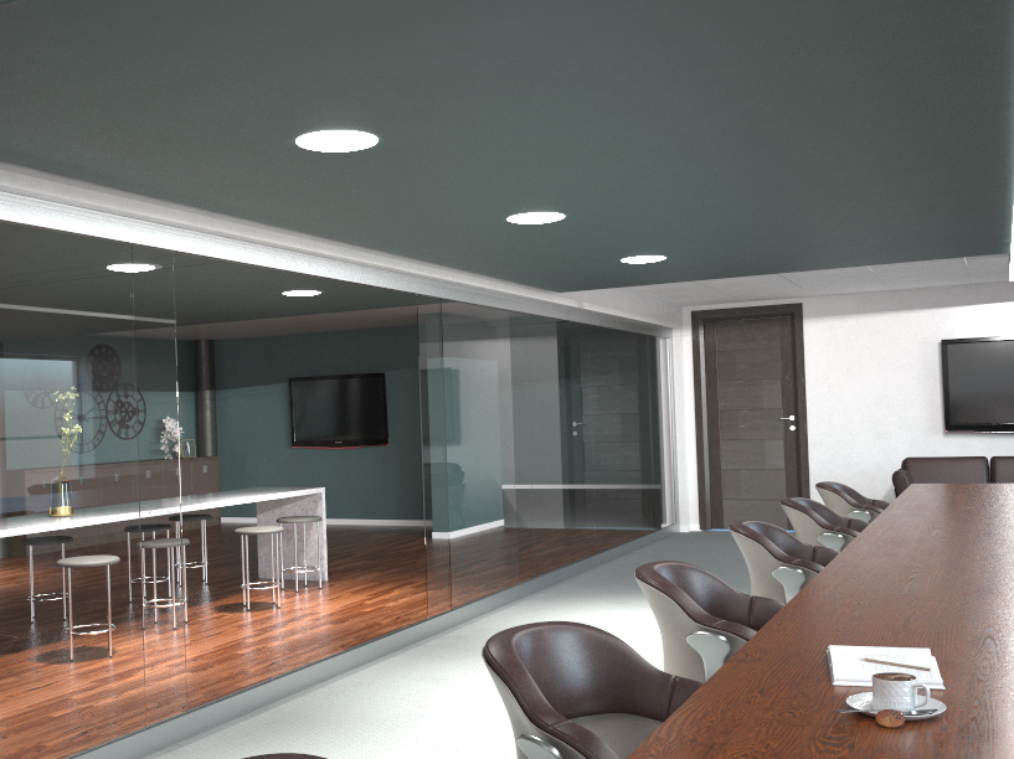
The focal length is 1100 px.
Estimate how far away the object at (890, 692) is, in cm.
174.7
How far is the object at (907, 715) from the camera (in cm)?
170.2
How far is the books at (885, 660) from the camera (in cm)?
203.0
